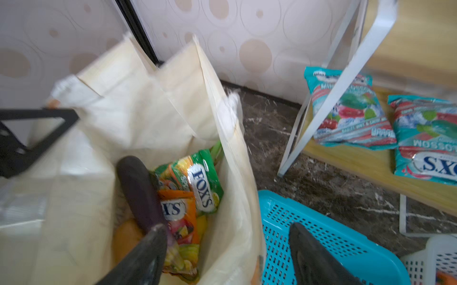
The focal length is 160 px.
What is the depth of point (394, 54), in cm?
12.9
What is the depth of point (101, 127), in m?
0.24
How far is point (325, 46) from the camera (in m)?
0.39
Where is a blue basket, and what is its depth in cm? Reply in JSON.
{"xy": [373, 264], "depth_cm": 27.5}
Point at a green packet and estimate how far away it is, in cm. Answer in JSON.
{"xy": [189, 174], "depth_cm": 29.5}
